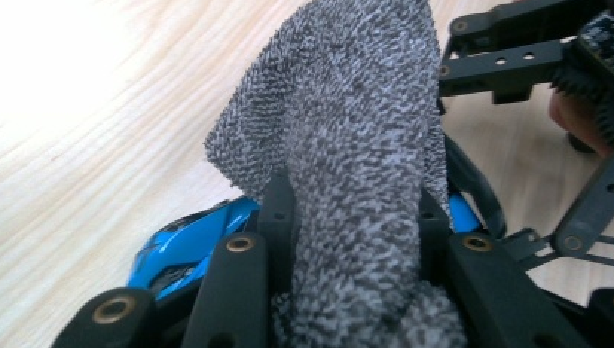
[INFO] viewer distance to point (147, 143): 16.0 cm
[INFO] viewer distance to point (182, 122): 16.8 cm
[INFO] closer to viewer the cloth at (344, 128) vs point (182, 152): The cloth at (344, 128)
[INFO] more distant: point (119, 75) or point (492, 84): Point (119, 75)
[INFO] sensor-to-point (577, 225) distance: 11.3 cm
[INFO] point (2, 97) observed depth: 16.0 cm
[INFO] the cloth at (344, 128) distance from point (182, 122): 12.2 cm
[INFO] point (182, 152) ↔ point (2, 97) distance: 9.3 cm
